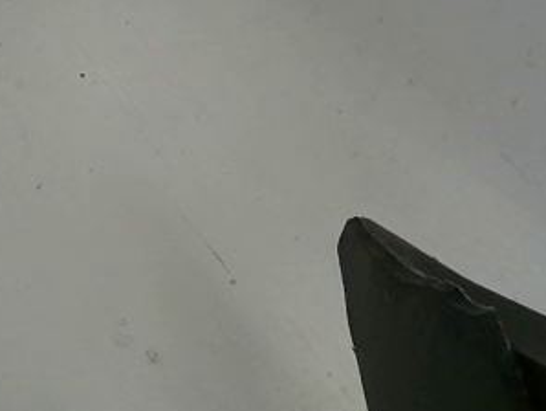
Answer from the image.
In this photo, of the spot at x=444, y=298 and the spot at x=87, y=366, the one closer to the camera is the spot at x=444, y=298.
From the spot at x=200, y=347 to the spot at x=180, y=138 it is 10.2 centimeters.
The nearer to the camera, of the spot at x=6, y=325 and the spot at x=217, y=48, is the spot at x=6, y=325.
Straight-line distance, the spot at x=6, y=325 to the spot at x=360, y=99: 19.9 centimeters.
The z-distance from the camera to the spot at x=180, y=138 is 35.2 centimeters.
